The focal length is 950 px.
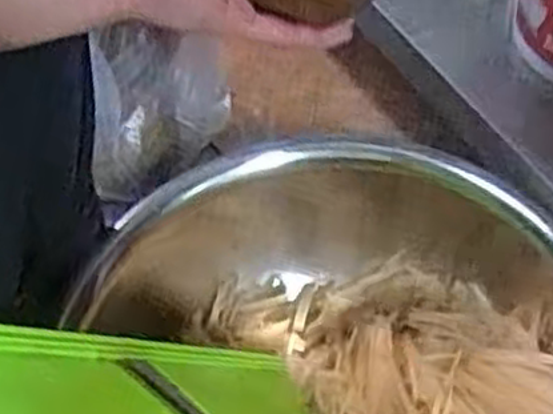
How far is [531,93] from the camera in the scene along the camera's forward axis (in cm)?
90.3

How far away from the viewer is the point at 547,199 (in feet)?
2.700

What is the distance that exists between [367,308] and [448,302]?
0.078 m

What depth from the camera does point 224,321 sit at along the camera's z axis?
919mm

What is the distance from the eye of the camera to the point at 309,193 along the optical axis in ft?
3.707

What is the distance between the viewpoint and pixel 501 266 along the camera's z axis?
100.1 cm

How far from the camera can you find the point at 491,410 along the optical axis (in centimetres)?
80.1

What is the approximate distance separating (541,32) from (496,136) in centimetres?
11.7

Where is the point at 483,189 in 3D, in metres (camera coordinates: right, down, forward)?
(0.185, -0.015, 0.836)

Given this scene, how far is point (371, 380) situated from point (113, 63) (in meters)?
0.401

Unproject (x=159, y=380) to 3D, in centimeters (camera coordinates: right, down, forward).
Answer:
(-7.3, 10.9, 60.7)

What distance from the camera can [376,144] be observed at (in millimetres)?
862

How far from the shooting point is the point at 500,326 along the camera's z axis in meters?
0.863

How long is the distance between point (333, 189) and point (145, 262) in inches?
10.06

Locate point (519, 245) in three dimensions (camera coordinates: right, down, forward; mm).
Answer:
(257, 41, 987)

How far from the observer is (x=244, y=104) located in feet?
3.823
